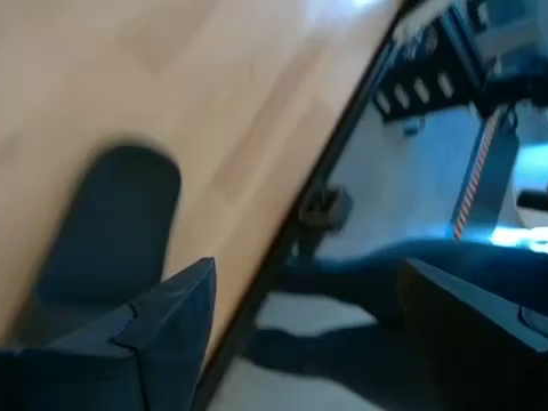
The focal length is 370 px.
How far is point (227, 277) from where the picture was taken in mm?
363

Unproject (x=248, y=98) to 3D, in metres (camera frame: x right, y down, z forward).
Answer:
(-0.027, -0.110, 0.383)

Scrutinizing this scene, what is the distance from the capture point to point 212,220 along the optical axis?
0.35 meters

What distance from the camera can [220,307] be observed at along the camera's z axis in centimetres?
35.8

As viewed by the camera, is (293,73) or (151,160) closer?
(151,160)

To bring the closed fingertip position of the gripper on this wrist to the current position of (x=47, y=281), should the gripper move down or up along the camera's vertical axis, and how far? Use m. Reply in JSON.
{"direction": "down", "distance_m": 0.030}

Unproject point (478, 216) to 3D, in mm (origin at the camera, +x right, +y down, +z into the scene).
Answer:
(1351, 72, 2463)

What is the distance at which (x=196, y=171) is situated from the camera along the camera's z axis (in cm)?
34.3

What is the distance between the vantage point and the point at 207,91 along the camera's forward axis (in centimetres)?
35.2

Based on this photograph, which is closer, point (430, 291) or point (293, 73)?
point (430, 291)

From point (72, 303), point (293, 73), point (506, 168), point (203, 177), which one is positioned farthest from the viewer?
point (506, 168)

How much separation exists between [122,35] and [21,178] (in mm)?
142

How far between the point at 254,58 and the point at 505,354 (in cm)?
37.7

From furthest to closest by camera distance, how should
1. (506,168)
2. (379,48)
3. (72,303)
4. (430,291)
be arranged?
(506,168)
(379,48)
(72,303)
(430,291)

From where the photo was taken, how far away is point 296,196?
422mm

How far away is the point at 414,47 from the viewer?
646 millimetres

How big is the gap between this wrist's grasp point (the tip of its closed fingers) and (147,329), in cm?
5.6

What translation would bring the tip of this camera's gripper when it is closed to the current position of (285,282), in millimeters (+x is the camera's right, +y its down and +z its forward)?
(6, 63, 291)

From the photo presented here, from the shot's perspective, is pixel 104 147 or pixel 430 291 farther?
pixel 104 147

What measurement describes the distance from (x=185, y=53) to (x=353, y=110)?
235mm

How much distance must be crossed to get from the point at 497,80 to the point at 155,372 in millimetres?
778

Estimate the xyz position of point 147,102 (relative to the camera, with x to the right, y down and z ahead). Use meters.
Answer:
(-0.109, -0.089, 0.315)

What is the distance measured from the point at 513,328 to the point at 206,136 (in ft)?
1.04

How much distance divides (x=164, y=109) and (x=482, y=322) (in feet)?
1.01

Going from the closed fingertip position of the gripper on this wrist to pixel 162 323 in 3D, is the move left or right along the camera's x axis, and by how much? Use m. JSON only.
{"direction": "left", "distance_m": 0.027}

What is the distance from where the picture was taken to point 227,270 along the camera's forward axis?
36.4 centimetres

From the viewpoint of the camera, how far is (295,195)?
421 millimetres
